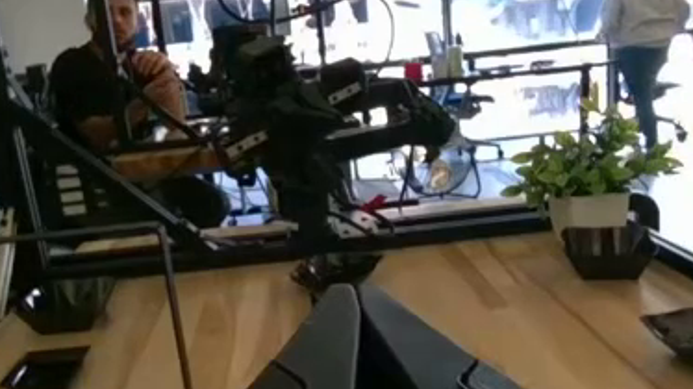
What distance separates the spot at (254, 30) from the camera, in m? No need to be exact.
About 0.66 metres
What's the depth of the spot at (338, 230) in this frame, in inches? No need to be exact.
About 31 inches
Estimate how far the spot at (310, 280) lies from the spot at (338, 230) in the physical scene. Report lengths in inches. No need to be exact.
About 5 inches
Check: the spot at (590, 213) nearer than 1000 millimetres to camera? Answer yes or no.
Yes
